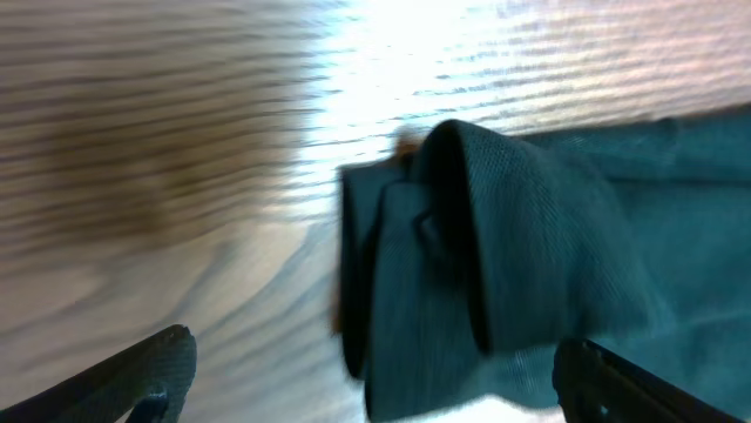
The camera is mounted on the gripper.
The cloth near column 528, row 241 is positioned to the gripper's right.
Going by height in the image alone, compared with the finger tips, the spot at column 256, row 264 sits higher.
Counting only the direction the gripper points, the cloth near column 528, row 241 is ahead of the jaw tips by 3.8 centimeters.
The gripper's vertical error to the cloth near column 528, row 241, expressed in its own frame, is 0.8 centimeters up.
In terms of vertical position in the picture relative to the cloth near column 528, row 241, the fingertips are further down.
